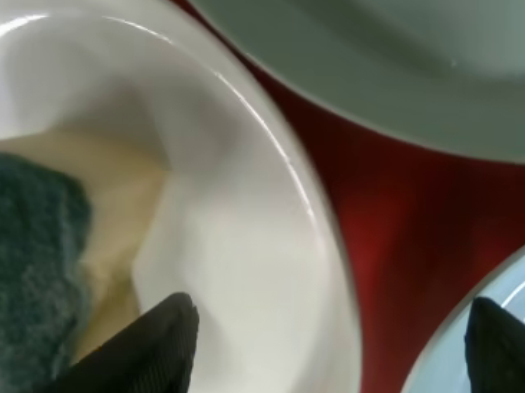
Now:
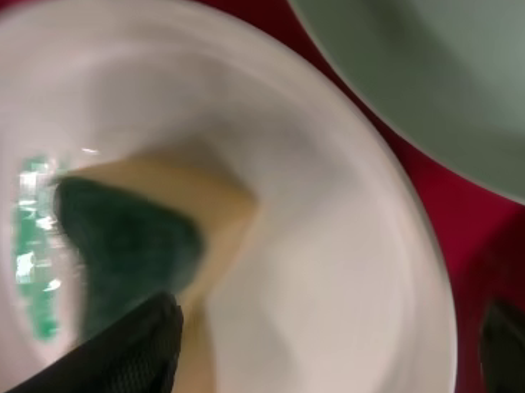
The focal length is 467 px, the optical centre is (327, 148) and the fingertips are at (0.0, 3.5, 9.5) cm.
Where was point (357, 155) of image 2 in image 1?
[251, 106]
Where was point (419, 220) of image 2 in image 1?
[315, 176]
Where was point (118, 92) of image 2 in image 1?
[32, 64]
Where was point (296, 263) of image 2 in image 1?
[210, 225]
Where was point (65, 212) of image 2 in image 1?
out of view
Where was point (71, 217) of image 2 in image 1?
out of view
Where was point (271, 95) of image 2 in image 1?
[165, 50]
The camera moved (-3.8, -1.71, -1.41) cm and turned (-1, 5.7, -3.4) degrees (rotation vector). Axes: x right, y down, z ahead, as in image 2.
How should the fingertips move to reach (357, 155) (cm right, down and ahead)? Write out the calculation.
Same point in image 1: (251, 106)
Lens distortion: small
Corrected for the turn = (251, 106) rotated by (1, -5.7, 3.4) degrees = (205, 91)
Shift in x = 205 - 357 = -152 px
Pixels from centre = 205 - 327 = -122 px
Depth = (focal length * move right - pixels from centre * move ahead) / shift = (467 * (-3.8) - (-122) * (-1.41)) / (-152) = (-1774.6 - 172.02) / (-152) = -1946.62 / (-152) = 12.8 cm
Right of the camera = (x - centre x) * depth / focal length = (357 - 327) * 12.8 / 467 = 0.8 cm
Down from the camera = (y - centre y) * depth / focal length = (155 - 148) * 12.8 / 467 = 0.2 cm
Offset = (right, down, depth) - fingertips = (0.8, 0.2, 12.8) - (0.0, 3.5, 9.5) = (0.8, -3.3, 3.3) cm
Is that point where the fingertips would close? no
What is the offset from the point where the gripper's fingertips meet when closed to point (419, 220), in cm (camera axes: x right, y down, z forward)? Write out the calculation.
Same point in image 1: (315, 176)
Lens distortion: small
Corrected for the turn = (315, 176) rotated by (1, -5.7, 3.4) degrees = (267, 166)
Shift in x = 267 - 419 = -152 px
Pixels from centre = 267 - 327 = -60 px
Depth = (focal length * move right - pixels from centre * move ahead) / shift = (467 * (-3.8) - (-60) * (-1.41)) / (-152) = (-1774.6 - 84.6) / (-152) = -1859.2 / (-152) = 12.2 cm
Right of the camera = (x - centre x) * depth / focal length = (419 - 327) * 12.2 / 467 = 2.4 cm
Down from the camera = (y - centre y) * depth / focal length = (220 - 148) * 12.2 / 467 = 1.9 cm
Offset = (right, down, depth) - fingertips = (2.4, 1.9, 12.2) - (0.0, 3.5, 9.5) = (2.4, -1.6, 2.7) cm
Is that point where the fingertips would close? no
